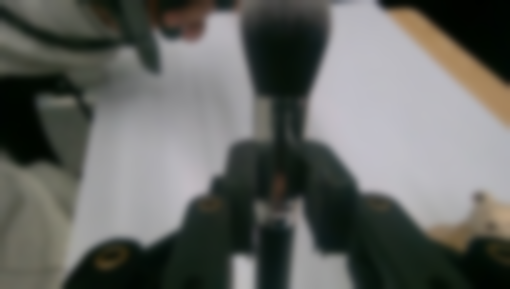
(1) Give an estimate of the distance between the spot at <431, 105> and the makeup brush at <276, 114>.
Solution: 0.352 metres
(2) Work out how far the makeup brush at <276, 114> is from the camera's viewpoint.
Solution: 0.084 metres
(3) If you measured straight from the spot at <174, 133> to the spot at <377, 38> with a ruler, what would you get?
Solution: 0.371 metres
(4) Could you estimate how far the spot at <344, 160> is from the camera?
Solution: 0.290 metres
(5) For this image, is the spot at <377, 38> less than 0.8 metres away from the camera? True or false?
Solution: true
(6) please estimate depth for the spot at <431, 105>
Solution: 0.348 metres
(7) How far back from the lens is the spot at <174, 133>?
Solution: 0.304 metres
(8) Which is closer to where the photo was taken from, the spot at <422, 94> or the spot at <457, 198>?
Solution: the spot at <457, 198>
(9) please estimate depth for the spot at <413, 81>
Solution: 0.377 metres
